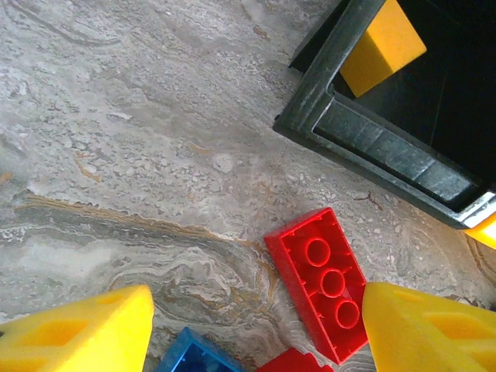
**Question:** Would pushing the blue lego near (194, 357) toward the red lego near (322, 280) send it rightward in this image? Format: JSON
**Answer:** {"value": "yes"}

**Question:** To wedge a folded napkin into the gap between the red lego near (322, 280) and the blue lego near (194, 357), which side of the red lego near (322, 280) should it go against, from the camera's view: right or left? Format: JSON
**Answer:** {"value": "left"}

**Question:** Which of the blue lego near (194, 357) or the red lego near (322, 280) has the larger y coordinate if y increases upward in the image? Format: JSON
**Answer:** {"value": "the red lego"}

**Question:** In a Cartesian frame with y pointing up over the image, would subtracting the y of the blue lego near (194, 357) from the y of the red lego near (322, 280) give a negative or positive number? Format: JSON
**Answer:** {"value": "positive"}

